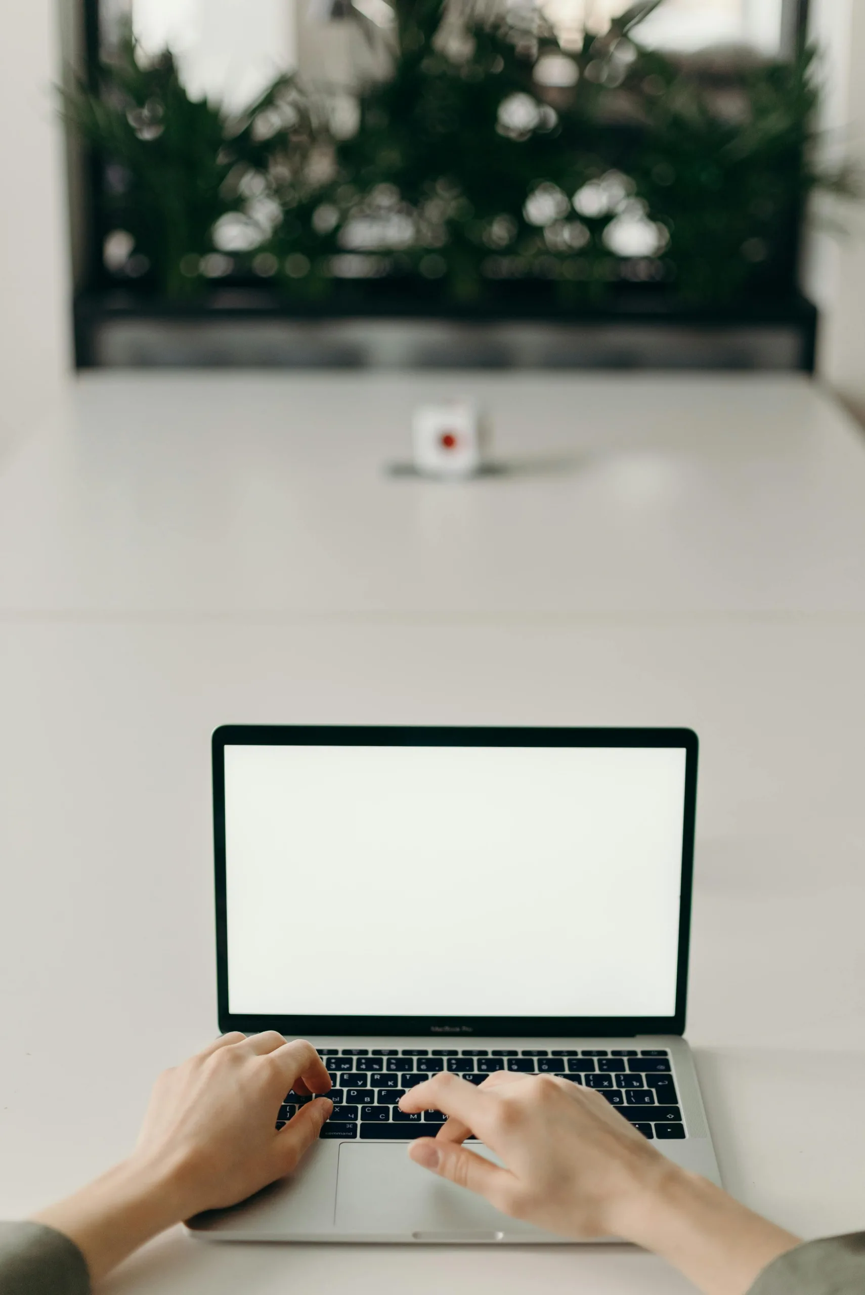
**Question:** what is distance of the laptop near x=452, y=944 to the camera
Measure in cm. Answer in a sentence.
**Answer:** Along the camera's viewing axis, the laptop near x=452, y=944 is 132.1 cm out.

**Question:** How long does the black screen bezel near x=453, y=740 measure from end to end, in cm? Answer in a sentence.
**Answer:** A ruler laid along the black screen bezel near x=453, y=740 would read about 29.0 cm.

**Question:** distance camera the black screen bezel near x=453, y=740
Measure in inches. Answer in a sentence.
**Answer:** Measured from the camera, the black screen bezel near x=453, y=740 is 51.8 in away.

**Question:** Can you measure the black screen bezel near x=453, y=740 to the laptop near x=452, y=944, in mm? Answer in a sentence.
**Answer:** Going straight from the black screen bezel near x=453, y=740 to the laptop near x=452, y=944 covers 126 mm.

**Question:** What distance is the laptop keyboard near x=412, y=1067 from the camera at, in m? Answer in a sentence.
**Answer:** The distance between the lens and the laptop keyboard near x=412, y=1067 is 1.294 m.

